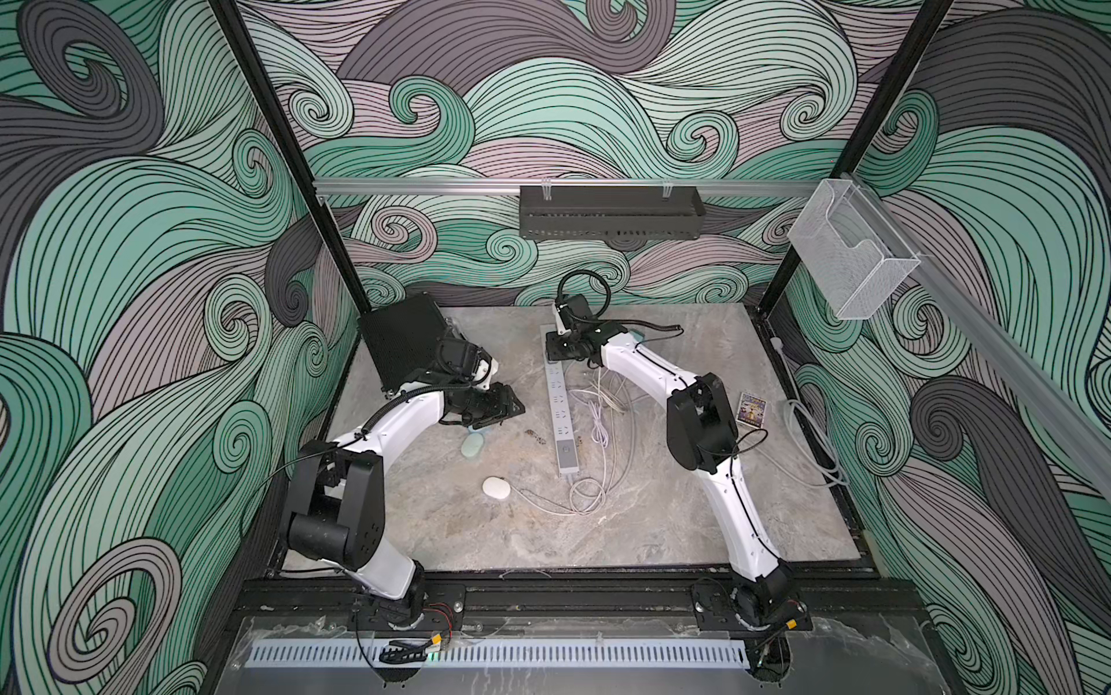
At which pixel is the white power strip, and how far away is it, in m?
(566, 441), 0.934 m
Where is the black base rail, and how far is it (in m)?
(782, 606), 0.685 m
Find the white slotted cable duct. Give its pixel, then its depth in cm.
(263, 655), 70.7 cm
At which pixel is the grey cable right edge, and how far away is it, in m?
(813, 453), 0.962 m
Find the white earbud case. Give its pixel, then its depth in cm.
(496, 487), 87.6 cm
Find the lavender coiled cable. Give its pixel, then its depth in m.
(599, 433), 0.952 m
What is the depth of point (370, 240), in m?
1.104
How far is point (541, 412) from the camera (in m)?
1.015
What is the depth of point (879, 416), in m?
0.862
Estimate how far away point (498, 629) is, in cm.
73.1
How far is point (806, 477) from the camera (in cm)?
91.4
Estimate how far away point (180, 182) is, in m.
0.644
